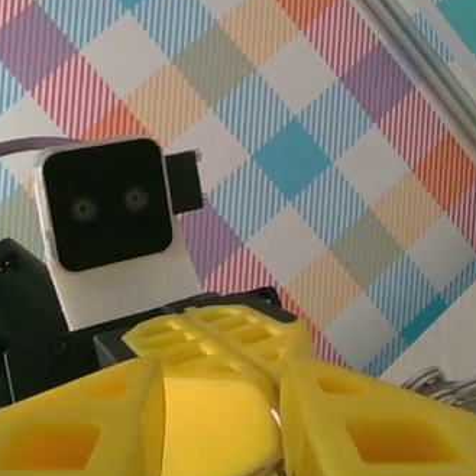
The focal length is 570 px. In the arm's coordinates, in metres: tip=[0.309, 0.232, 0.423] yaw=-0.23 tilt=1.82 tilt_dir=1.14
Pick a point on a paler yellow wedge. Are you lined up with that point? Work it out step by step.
Paler yellow wedge: at (211, 439)
Spot straight below the gripper: below the picture
Error right in the picture: about -0.017 m
Error up in the picture: about 0.024 m
Picture right, in the arm's axes = (cos(yaw), sin(yaw)) = (cos(-0.23), sin(-0.23)) = (0.974, -0.228)
Picture up, in the arm's axes = (-sin(yaw), cos(yaw)) = (0.228, 0.974)
Move = error right * picture right + error up * picture up = -0.017 * (0.974, -0.228) + 0.024 * (0.228, 0.974) = (-0.011, 0.027) m
Goal = tip + move = (0.309, 0.232) + (-0.011, 0.027) = (0.298, 0.259) m
Distance to move = sqrt((-0.011)^2 + 0.027^2) = 0.029 m
Lined up (within 0.02 m)? 0.029 >= 0.02, so no
